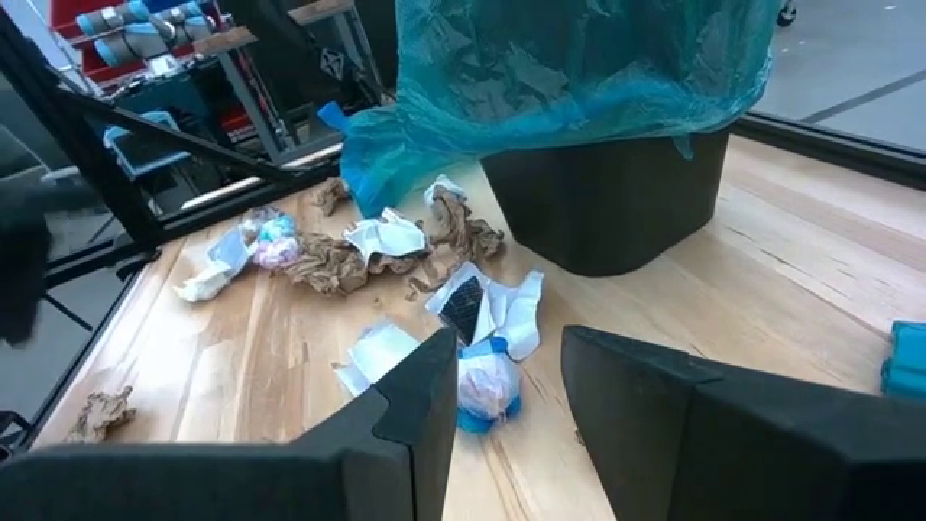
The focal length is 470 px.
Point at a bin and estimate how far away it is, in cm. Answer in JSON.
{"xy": [602, 201], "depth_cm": 31.5}
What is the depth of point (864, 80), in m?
2.421
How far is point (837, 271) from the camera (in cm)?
30.6
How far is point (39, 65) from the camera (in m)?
0.575
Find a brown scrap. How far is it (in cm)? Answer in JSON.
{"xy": [107, 413], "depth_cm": 39.8}
